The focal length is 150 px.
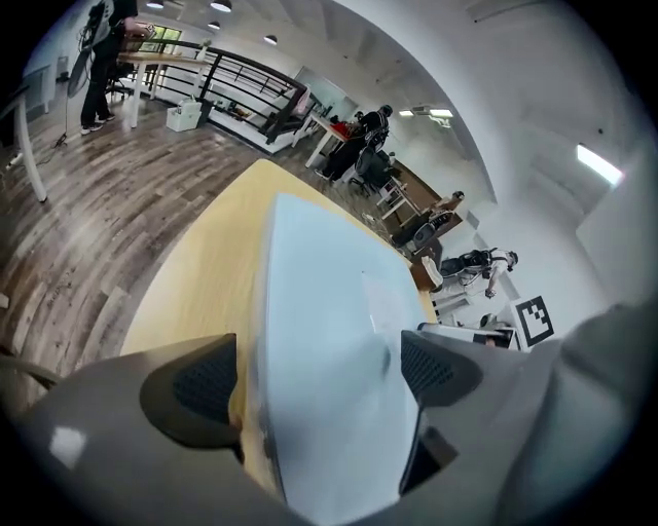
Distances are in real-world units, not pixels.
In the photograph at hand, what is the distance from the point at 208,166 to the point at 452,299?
344.4 cm

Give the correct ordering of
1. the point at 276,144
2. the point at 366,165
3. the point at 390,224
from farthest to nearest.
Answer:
the point at 390,224, the point at 366,165, the point at 276,144

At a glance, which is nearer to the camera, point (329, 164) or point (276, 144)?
point (276, 144)

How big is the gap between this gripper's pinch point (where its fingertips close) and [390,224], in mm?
4076

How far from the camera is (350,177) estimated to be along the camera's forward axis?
3.250 m

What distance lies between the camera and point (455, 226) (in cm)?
272.0

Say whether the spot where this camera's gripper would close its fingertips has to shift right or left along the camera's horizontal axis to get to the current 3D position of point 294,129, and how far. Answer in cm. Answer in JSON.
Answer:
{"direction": "left", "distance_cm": 63.4}

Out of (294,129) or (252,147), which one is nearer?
(252,147)

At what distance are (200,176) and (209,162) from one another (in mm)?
254

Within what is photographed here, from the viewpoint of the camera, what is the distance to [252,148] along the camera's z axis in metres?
1.681

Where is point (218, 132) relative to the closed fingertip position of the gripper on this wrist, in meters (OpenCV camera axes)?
(-1.414, -1.744, 1.318)

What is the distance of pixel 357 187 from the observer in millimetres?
3675

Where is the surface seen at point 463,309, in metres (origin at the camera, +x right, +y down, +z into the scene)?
(2.344, 0.842, 2.073)

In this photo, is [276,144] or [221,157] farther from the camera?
[276,144]

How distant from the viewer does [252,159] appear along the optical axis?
1.546m

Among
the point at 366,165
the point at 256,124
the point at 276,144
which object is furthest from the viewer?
the point at 366,165

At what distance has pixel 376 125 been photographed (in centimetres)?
176.7

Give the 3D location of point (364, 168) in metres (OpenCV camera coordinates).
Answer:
(0.650, -1.551, 2.352)

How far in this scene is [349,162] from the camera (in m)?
2.385

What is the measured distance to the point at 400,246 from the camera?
3.056 m

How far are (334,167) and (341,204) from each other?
0.715m

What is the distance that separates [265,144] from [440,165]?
4978 millimetres

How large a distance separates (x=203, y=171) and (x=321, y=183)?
172.1cm

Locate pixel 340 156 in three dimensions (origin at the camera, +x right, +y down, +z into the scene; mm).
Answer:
(247, -1730, 2283)

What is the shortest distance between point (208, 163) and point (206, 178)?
24.3cm

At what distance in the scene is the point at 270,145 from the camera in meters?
1.861
